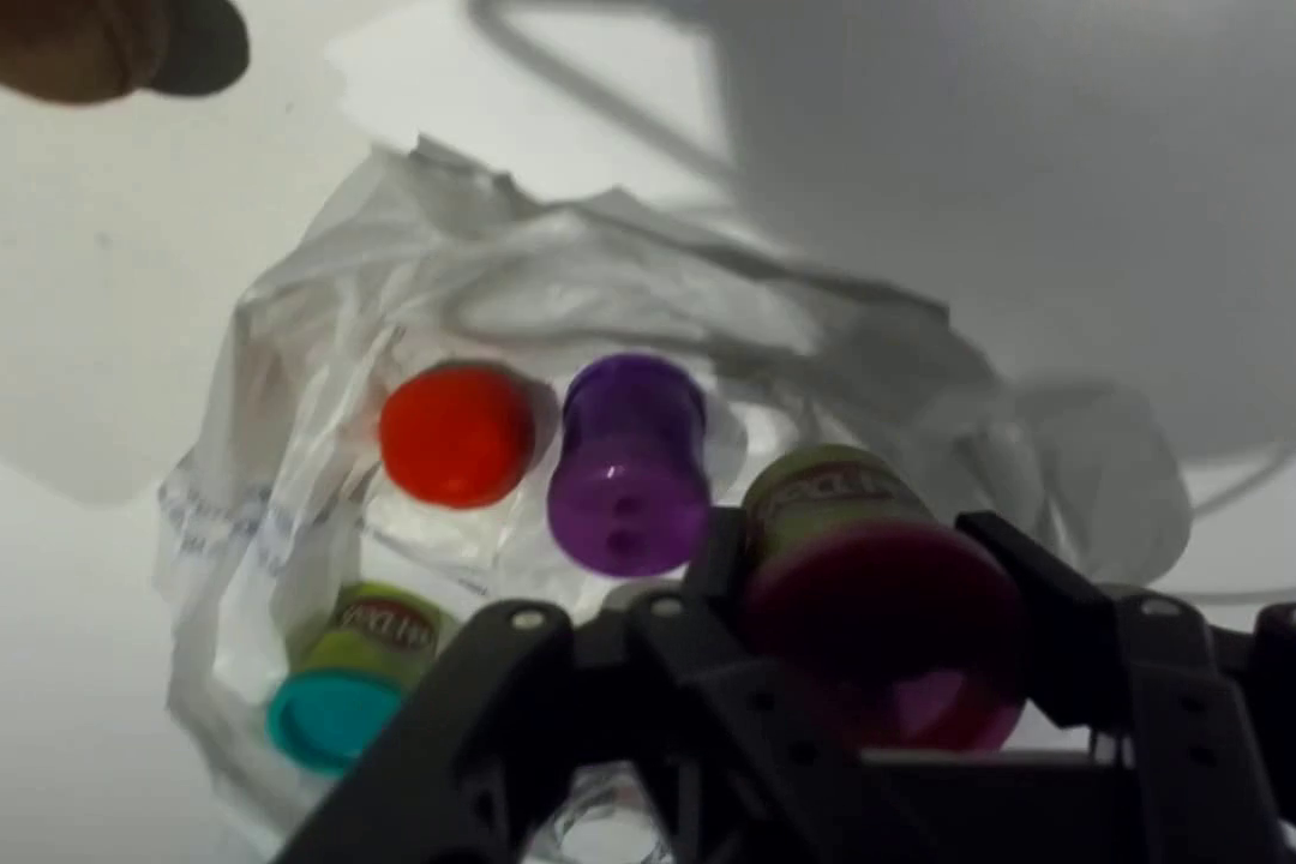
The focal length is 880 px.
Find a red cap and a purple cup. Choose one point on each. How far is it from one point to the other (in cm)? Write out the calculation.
Red cap: pixel (456, 418), depth ~ 24.8 cm
Purple cup: pixel (627, 502), depth ~ 23.3 cm
Offset in the image plane ~ 5.4 cm
Depth offset = 24.8 - 23.3 = 1.5 cm
Distance = sqrt(offset in the image plane**2 + depth offset**2) = sqrt(5.4**2 + 1.5**2) = 5.6 cm
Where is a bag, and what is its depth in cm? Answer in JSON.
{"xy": [441, 271], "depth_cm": 24.4}
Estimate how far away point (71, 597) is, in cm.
33.9
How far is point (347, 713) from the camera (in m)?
0.286
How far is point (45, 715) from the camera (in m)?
0.381
